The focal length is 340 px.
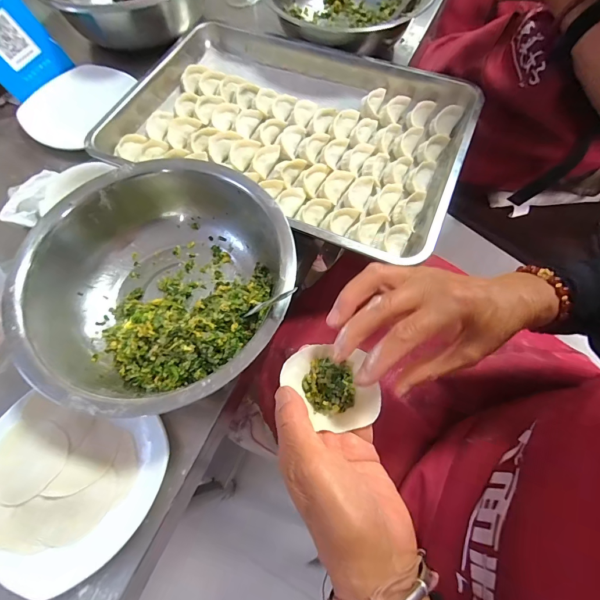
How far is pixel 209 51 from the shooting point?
59.8 cm

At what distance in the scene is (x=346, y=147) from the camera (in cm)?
50.0

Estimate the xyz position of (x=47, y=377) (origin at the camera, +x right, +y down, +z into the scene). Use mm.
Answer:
(-228, 70, 310)

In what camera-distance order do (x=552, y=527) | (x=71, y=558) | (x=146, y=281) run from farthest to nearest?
1. (x=146, y=281)
2. (x=71, y=558)
3. (x=552, y=527)

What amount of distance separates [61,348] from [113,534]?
18.1 cm

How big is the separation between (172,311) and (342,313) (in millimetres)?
228

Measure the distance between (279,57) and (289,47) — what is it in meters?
0.043

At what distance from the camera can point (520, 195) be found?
2.053 ft

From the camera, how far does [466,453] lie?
32.8cm

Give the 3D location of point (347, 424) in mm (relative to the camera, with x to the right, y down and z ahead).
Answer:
(35, 90, 247)

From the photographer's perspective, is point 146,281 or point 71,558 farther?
point 146,281

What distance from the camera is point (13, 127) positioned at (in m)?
0.542

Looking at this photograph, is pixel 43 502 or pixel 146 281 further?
pixel 146 281

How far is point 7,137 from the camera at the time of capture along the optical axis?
54.1 centimetres

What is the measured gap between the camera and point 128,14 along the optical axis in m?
0.557

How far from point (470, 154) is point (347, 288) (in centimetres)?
50.0

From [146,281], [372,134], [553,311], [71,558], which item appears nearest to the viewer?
[553,311]

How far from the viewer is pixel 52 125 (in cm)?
54.0

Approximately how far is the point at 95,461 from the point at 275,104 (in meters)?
0.527

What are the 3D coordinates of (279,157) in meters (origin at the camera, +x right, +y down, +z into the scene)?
(-0.030, -0.211, 0.504)

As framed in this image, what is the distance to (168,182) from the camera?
41.1 centimetres

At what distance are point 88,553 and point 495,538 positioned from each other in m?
0.337
